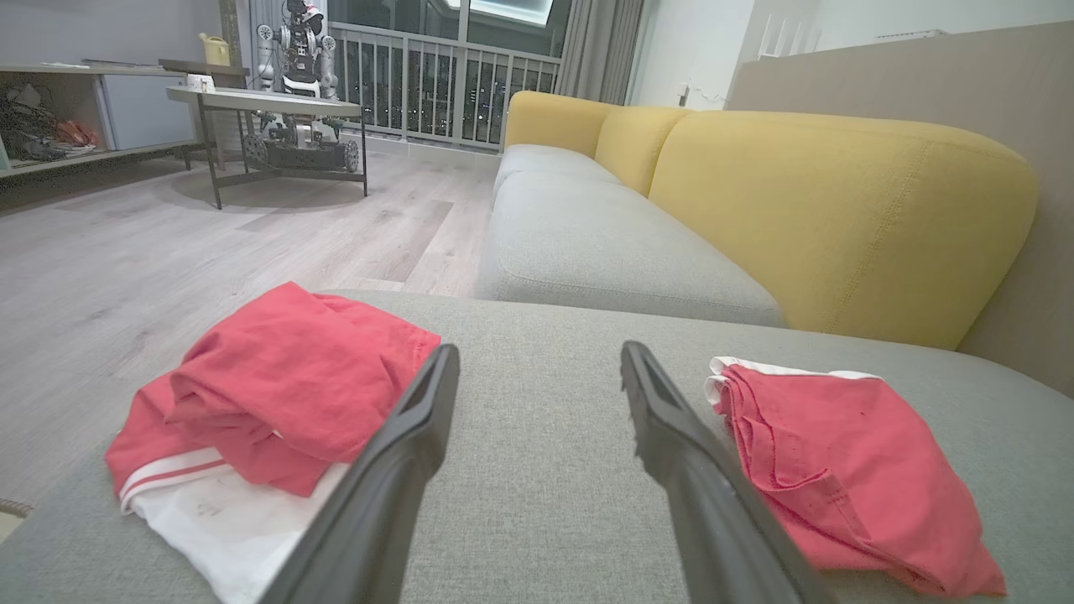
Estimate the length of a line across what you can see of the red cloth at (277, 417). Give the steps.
Physical size ≈ 10.1 cm
Opposite edges: (205, 334), (324, 470)
Apparent size = √((324 - 205)² + (470 - 334)²) = 181 px
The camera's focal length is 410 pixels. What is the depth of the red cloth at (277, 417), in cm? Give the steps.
Depth = focal length · physical size / apparent size = 410 · 10.1 / 181 = 22.9 cm
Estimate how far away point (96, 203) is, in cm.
153.3
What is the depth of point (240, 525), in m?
0.211
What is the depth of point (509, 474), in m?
0.265
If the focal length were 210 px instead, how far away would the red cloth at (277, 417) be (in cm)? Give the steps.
Depth = focal length · physical size / apparent size = 210 · 10.1 / 181 = 11.7 cm
